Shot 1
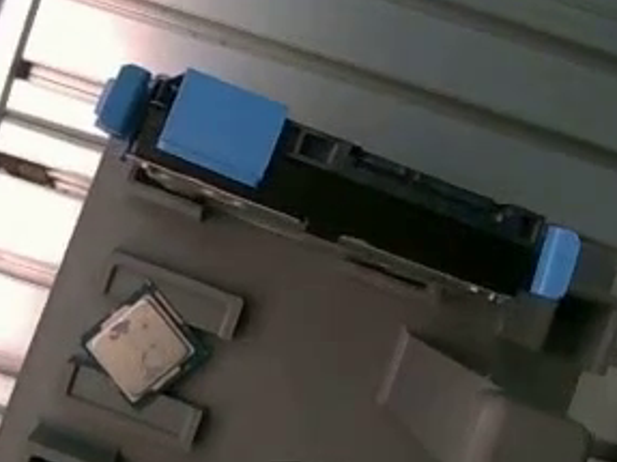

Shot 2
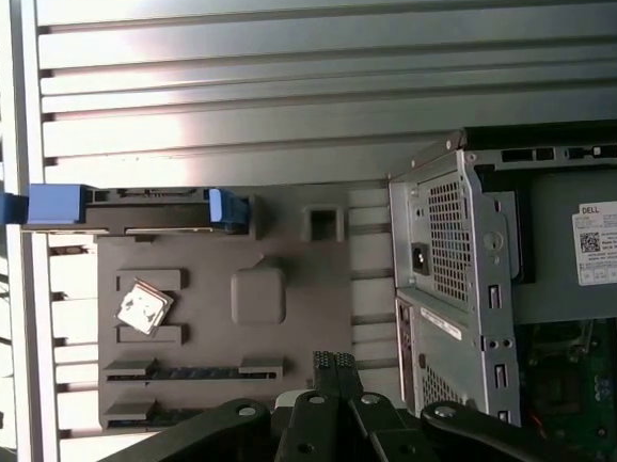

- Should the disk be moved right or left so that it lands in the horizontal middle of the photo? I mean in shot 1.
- left
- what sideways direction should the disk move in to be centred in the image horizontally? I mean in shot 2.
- right
